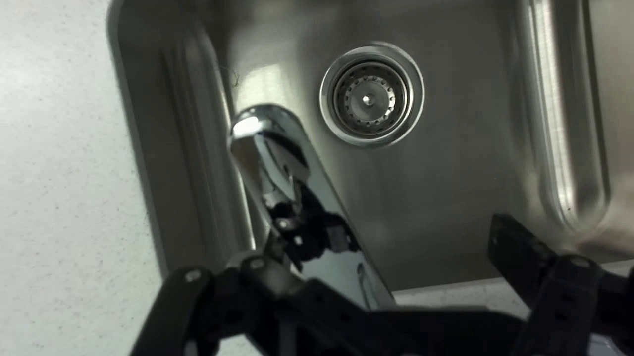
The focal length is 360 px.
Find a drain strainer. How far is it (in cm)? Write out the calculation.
Position in the image: (373, 94)
Edges: (321, 107), (422, 84)
Apparent size = √((422 − 321)² + (107 − 84)²) = 104 px
Actual size ≈ 11.5 cm
Depth = focal length × actual size ÷ apparent size = 360 × 11.5 ÷ 104 = 39.8 cm
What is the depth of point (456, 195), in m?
0.40
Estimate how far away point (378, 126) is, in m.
0.42
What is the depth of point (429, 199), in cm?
41.0
